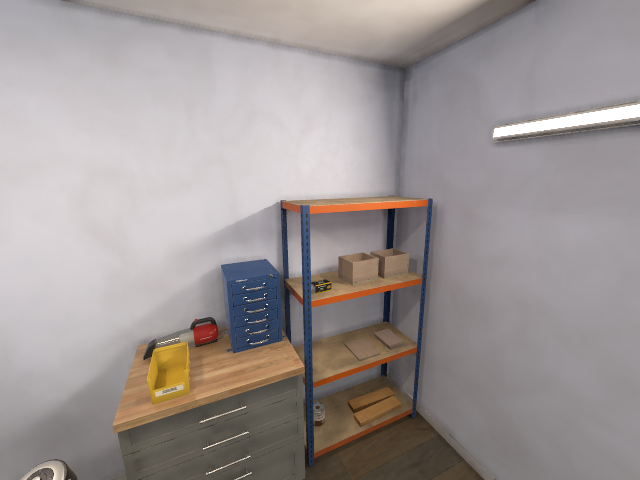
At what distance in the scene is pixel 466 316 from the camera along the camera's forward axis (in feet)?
5.604

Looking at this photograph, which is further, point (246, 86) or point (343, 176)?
point (343, 176)

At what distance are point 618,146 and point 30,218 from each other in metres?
2.511

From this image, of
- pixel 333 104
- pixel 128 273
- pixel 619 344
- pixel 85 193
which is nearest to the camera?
pixel 619 344

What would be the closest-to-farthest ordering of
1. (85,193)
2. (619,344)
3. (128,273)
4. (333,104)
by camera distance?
(619,344) < (85,193) < (128,273) < (333,104)

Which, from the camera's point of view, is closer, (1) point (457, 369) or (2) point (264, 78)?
(2) point (264, 78)

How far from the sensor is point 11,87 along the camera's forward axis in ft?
3.861

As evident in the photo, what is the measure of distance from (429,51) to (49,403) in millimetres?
2963

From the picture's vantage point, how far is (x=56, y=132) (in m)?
1.264

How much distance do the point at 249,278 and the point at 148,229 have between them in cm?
62.4

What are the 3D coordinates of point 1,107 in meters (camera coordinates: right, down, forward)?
(-1.370, -0.570, 1.176)

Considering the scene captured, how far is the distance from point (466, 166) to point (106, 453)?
2728 mm

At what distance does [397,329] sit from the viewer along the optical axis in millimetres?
2219

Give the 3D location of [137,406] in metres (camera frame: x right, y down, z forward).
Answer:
(-0.765, 0.697, 1.145)

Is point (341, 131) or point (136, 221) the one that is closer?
point (136, 221)

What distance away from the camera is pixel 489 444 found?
1.652 meters

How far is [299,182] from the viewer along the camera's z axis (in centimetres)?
180.0

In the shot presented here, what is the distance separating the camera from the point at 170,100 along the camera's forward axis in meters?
1.421

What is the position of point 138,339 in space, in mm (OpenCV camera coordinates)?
(-1049, 575, 1580)

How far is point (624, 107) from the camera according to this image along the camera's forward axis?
96.6 cm

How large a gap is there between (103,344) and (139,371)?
1.140ft

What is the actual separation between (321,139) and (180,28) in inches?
36.38

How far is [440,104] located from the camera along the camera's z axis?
1.725 meters
